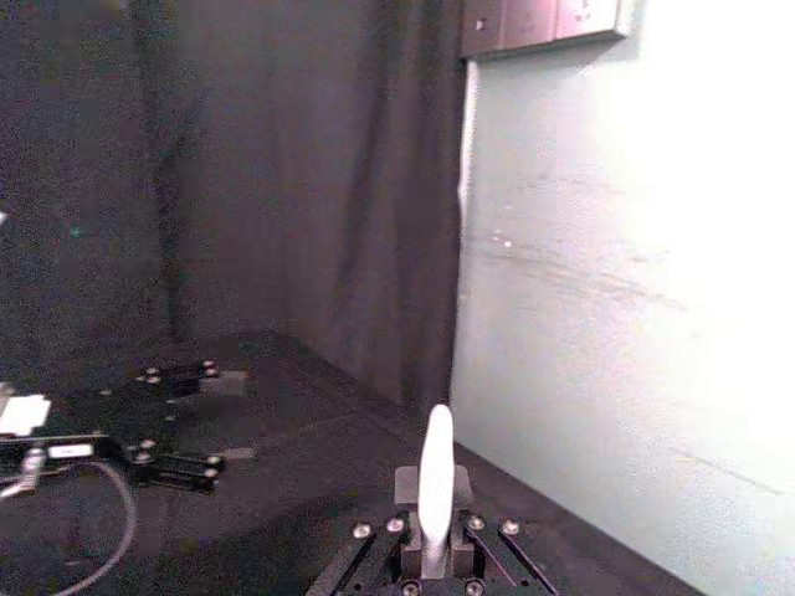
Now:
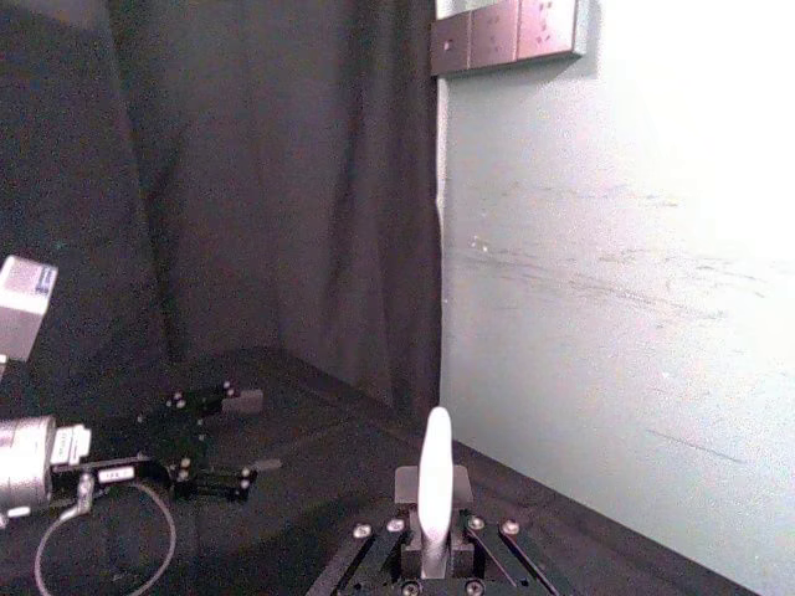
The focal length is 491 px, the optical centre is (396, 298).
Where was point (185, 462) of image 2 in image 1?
[147, 443]
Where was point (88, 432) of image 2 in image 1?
[47, 403]
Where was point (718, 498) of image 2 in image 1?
[748, 531]
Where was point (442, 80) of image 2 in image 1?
[472, 62]
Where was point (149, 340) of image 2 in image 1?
[152, 318]
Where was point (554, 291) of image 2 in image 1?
[578, 292]
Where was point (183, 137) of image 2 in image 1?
[197, 109]
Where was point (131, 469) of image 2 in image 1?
[88, 447]
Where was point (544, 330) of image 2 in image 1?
[565, 334]
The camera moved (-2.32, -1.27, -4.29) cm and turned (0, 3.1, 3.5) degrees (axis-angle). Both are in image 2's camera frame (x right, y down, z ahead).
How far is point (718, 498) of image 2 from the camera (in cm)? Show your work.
Match in image 1: (748, 531)
Lens distortion: small
Without the rotation = (748, 531) rotated by (0, -3.1, -3.5) degrees = (722, 502)
Parallax in x = 722 - 718 = 4 px, too small to triangulate
Depth ≈ 67.6 cm
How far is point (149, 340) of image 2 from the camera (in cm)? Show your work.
Match in image 1: (152, 318)
Lens distortion: small
Without the rotation = (152, 318) rotated by (0, -3.1, -3.5) degrees = (120, 335)
Parallax in x = 120 - 149 = -29 px
Pixels from centre = 120 - 396 = -276 px
Depth = (focal length * move right - pixels from centre * move ahead) / parallax = (491 * (-2.32) - (-276) * (-4.29)) / (-29) = (-1139.12 - 1184.04) / (-29) = -2323.16 / (-29) = 80.1 cm
